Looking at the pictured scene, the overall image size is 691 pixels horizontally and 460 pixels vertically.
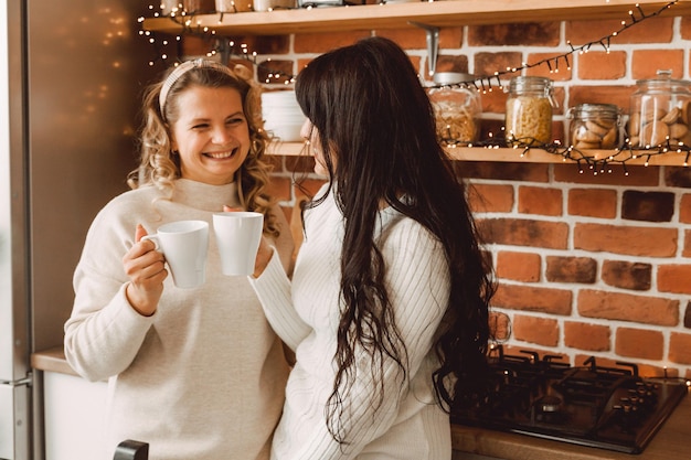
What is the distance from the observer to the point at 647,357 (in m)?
2.11

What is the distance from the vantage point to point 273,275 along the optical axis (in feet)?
5.39

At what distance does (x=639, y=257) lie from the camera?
2.09 meters

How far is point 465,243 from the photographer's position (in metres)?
1.48

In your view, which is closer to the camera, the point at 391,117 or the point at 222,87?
the point at 391,117

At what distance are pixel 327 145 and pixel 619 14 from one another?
0.93m

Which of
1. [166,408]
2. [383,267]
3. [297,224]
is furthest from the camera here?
[297,224]

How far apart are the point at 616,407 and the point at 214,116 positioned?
3.24 ft

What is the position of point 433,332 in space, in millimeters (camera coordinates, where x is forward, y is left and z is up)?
(1452, -146, -171)

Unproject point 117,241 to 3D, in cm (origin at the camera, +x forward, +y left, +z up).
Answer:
(169, 44, -2)

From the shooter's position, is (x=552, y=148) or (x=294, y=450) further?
(x=552, y=148)

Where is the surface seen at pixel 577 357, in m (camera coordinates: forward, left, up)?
(2.19, -0.58, -0.32)

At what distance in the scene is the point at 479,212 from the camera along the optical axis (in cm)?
227

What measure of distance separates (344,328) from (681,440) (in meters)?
0.72

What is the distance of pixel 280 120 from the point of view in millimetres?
2240

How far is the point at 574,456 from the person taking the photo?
157cm

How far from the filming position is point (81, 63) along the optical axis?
2.26 metres

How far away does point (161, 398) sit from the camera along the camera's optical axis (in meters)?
1.71

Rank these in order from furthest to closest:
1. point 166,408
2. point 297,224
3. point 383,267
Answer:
point 297,224 → point 166,408 → point 383,267

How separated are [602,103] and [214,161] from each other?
37.2 inches

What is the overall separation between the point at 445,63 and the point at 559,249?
565 millimetres

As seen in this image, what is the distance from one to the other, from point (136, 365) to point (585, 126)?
1.09 metres
